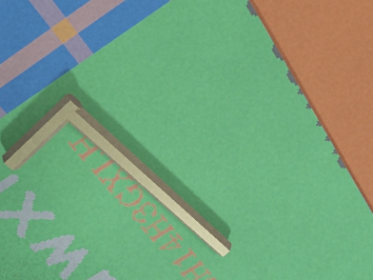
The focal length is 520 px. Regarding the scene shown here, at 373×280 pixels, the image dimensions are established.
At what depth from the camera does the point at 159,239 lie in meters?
0.174

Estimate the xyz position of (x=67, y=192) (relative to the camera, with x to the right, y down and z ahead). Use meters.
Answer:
(-0.038, 0.017, 0.164)

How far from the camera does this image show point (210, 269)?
181 mm

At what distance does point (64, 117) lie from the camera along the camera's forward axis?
14.9 cm

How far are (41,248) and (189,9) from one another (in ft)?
0.297

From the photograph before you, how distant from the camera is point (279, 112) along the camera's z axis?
160mm

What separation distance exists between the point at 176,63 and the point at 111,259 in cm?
7.1

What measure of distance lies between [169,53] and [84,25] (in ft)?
0.081

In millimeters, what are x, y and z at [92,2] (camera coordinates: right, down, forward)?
(-25, -37, 142)

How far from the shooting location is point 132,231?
17.2cm

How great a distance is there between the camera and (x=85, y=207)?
167 millimetres

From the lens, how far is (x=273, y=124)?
16.1cm

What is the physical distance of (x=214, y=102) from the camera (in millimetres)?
157

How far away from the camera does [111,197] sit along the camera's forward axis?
0.166m

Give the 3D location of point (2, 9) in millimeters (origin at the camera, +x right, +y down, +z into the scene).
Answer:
(-49, -35, 141)
